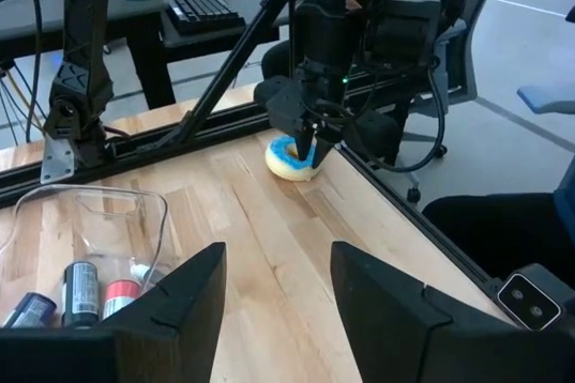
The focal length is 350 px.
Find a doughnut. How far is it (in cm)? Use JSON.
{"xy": [292, 169], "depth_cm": 49.2}
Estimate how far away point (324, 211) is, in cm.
45.6
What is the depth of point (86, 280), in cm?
36.2
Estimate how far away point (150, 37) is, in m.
0.81
